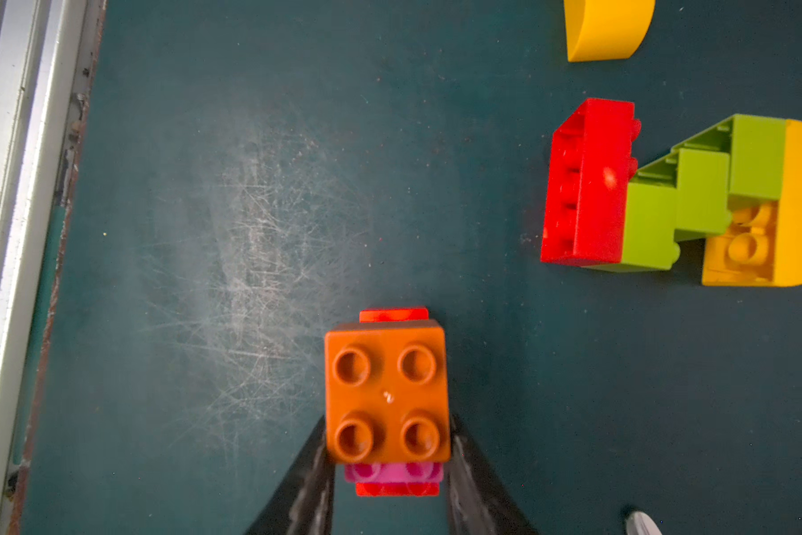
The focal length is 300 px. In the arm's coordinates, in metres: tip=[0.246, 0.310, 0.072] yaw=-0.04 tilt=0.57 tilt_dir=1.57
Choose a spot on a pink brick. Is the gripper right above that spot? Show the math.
Pink brick: pixel (392, 472)
Spot straight below the gripper: (382, 433)
Gap right in the image ~ 0.003 m
Gap up in the image ~ -0.008 m
Image right, in the arm's axes = (cos(yaw), sin(yaw)) = (cos(-0.04), sin(-0.04)) = (0.999, -0.040)
Image up, in the arm's axes = (-sin(yaw), cos(yaw)) = (0.040, 0.999)
Move = gap right * image right + gap up * image up = 0.003 * (0.999, -0.040) + (-0.008) * (0.040, 0.999) = (0.003, -0.008) m
Goal = tip + move = (0.246, 0.310) + (0.003, -0.008) = (0.249, 0.302) m
Distance to move = sqrt(0.003**2 + (-0.008)**2) = 0.009 m
Lined up (within 0.02 m)? 0.009 < 0.02, so yes
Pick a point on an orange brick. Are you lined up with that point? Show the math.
Orange brick: pixel (387, 393)
Spot straight below the gripper: (382, 433)
Gap right in the image ~ 0.001 m
Gap up in the image ~ 0.017 m
Image right, in the arm's axes = (cos(yaw), sin(yaw)) = (cos(-0.04), sin(-0.04)) = (0.999, -0.040)
Image up, in the arm's axes = (-sin(yaw), cos(yaw)) = (0.040, 0.999)
Move = gap right * image right + gap up * image up = 0.001 * (0.999, -0.040) + 0.017 * (0.040, 0.999) = (0.002, 0.017) m
Goal = tip + move = (0.246, 0.310) + (0.002, 0.017) = (0.248, 0.327) m
Distance to move = sqrt(0.002**2 + 0.017**2) = 0.017 m
Lined up (within 0.02 m)? 0.017 < 0.02, so yes
